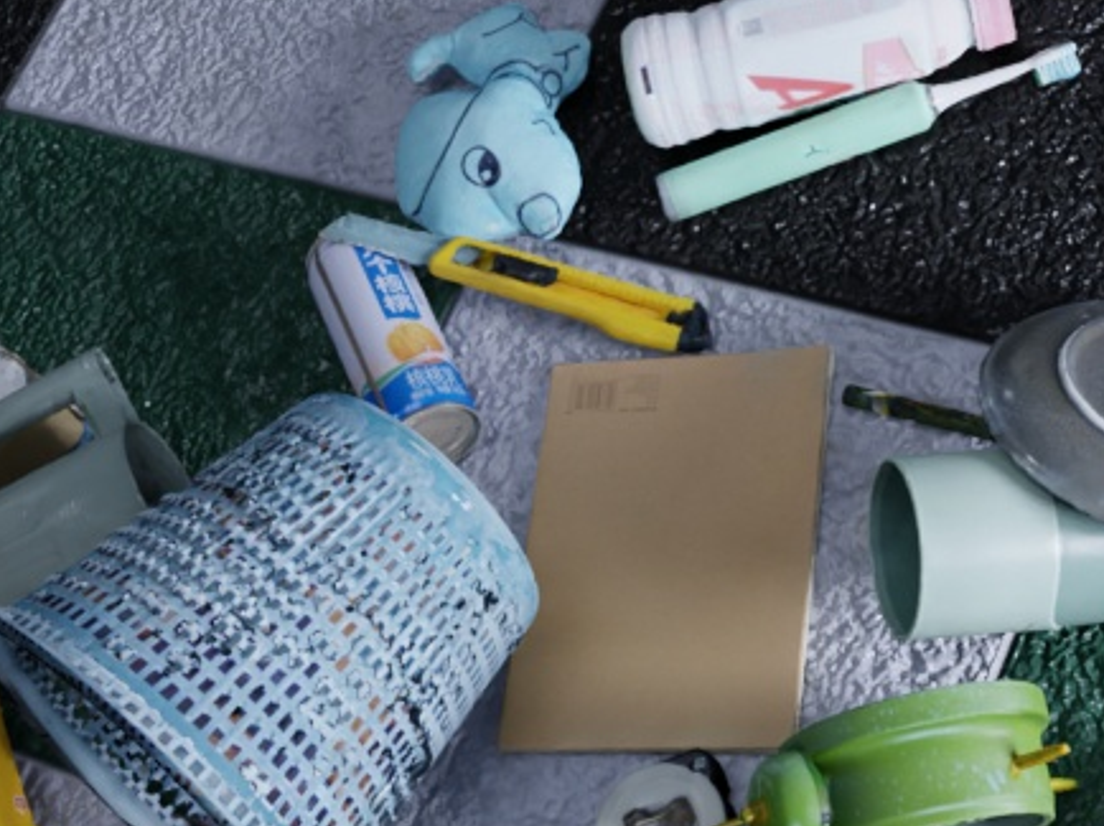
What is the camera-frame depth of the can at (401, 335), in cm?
120.7
